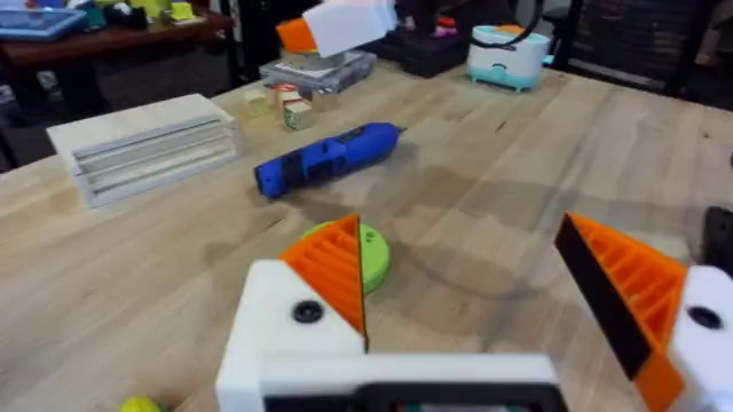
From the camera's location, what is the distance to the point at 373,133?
1.727 feet

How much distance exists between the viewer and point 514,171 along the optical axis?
0.55m

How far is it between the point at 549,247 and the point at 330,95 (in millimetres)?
398

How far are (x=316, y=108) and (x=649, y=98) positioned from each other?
625mm

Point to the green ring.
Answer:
(375, 254)

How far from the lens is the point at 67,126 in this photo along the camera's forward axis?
490 mm

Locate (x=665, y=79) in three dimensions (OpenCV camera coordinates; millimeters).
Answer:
(1031, -445, 1419)

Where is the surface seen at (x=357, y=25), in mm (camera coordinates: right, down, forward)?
(-4, -127, 287)

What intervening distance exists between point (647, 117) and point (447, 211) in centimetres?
48.3

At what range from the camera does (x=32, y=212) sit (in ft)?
1.46

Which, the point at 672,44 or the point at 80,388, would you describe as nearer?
the point at 80,388

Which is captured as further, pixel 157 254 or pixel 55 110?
pixel 55 110

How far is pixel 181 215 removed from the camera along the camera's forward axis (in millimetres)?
450

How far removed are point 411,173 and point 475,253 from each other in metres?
0.15

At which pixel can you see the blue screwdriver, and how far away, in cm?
[326,158], 49.7 cm

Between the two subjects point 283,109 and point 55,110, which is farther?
point 55,110

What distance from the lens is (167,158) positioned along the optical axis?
19.94 inches

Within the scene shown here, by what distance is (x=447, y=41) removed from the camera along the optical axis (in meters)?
0.81

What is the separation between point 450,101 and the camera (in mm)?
728
